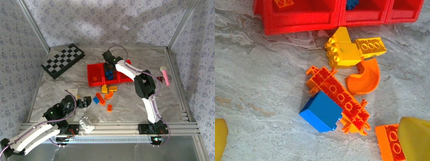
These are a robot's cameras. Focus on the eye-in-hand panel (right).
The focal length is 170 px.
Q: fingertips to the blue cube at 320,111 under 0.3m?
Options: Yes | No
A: Yes
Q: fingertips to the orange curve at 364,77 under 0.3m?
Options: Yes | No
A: Yes
